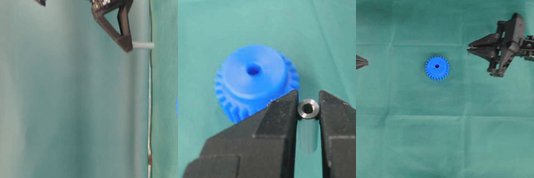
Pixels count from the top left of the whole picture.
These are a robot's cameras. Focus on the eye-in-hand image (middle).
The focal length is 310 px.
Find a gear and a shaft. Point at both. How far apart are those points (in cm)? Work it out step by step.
Gear: pixel (254, 89), depth ≈ 26.8 cm
Shaft: pixel (308, 109), depth ≈ 14.5 cm
Difference in the image plane ≈ 4.7 cm
Depth difference = 26.8 - 14.5 = 12.3 cm
Distance = sqrt(difference in the image plane^2 + depth difference^2) = sqrt(4.7^2 + 12.3^2) = 13.2 cm
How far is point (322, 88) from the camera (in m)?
0.322
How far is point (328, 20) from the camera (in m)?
0.377
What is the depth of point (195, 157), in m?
0.280
